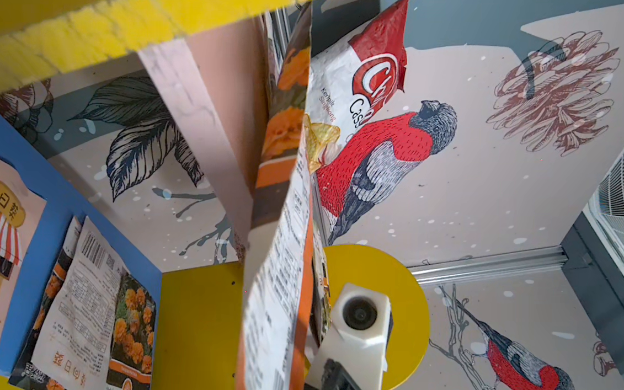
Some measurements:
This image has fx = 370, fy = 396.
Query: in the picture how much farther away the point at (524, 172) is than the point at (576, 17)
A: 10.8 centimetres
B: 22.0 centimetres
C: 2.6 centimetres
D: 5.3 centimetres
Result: B
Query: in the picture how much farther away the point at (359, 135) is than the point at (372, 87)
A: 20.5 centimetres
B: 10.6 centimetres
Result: A
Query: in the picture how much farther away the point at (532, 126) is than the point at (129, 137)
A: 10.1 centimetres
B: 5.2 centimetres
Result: A
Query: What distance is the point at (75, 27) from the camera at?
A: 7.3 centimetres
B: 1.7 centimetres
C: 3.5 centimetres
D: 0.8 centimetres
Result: A
